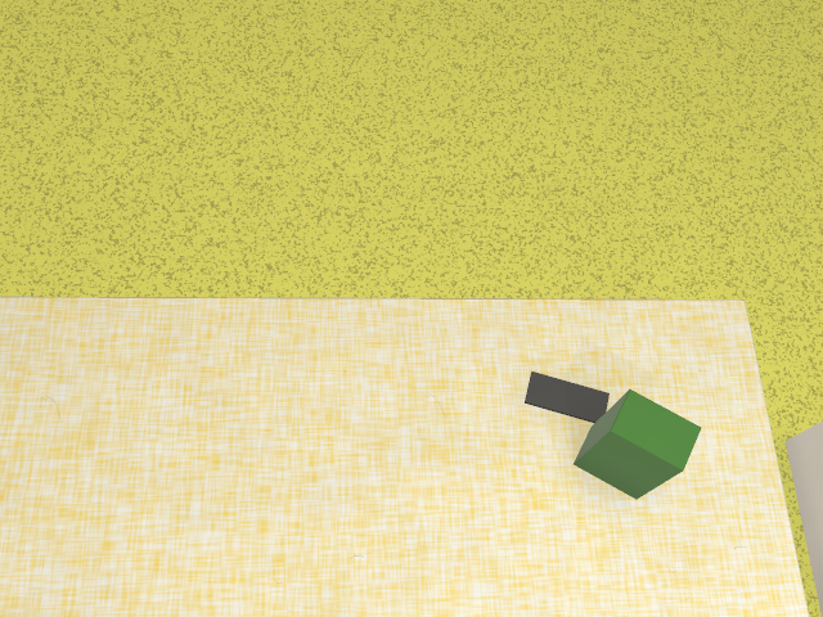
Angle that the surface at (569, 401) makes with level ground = 0 deg
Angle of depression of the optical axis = 66 deg
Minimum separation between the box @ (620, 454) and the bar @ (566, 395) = 5 mm
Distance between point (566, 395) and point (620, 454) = 110 mm
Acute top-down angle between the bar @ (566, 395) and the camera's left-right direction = 15 deg
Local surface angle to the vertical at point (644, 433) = 90 deg
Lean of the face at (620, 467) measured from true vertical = 0 deg
